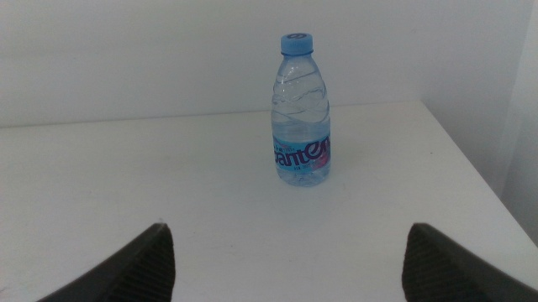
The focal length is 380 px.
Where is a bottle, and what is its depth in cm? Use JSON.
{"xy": [299, 113], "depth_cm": 39.3}
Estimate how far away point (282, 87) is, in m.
0.39
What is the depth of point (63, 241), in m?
0.39
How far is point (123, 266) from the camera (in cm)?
8.8
